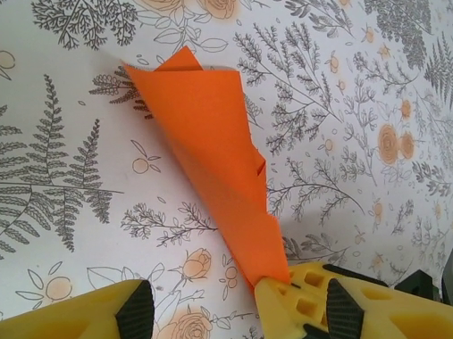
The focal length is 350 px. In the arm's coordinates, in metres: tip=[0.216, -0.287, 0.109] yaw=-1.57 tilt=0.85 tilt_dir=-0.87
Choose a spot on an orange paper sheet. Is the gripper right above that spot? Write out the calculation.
Orange paper sheet: at (196, 103)
Spot straight below the gripper: (108, 247)
Error right in the picture ~ 0.029 m
Error up in the picture ~ 0.067 m
Picture right, in the arm's axes = (cos(yaw), sin(yaw)) = (cos(-1.57), sin(-1.57)) = (0.001, -1.000)
Picture up, in the arm's axes = (-sin(yaw), cos(yaw)) = (1.000, 0.001)
Move = error right * picture right + error up * picture up = 0.029 * (0.001, -1.000) + 0.067 * (1.000, 0.001) = (0.067, -0.029) m
Goal = tip + move = (0.216, -0.287) + (0.067, -0.029) = (0.283, -0.316) m
Length of the move = sqrt(0.067**2 + (-0.029)**2) = 0.073 m
Lined up (within 0.02 m)? 0.073 >= 0.02, so no
